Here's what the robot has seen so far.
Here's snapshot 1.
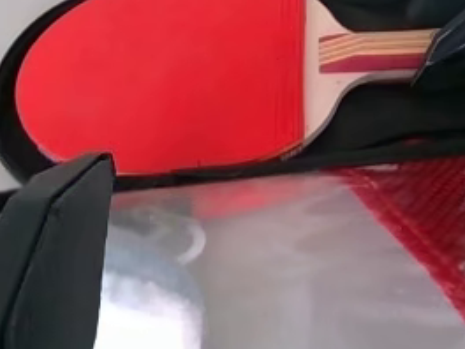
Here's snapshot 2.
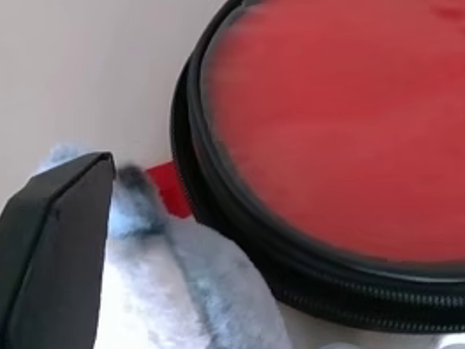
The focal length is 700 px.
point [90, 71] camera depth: 0.33 metres
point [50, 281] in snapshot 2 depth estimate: 0.10 metres
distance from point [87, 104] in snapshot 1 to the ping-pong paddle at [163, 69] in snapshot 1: 0.04 metres
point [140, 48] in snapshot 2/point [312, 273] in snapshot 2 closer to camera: Point [312, 273] in snapshot 2
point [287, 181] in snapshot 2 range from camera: 0.26 metres
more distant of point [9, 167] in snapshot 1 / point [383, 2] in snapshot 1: Point [383, 2] in snapshot 1
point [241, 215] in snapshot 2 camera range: 0.25 metres
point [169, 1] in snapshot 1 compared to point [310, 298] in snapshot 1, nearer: Point [310, 298] in snapshot 1
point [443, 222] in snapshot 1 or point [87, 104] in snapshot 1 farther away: Point [87, 104] in snapshot 1
